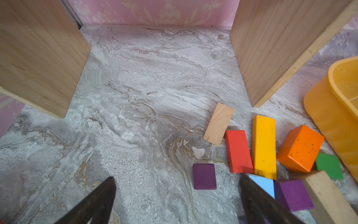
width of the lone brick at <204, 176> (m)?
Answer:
about 0.031 m
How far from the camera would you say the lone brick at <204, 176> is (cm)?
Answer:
about 16.9 cm
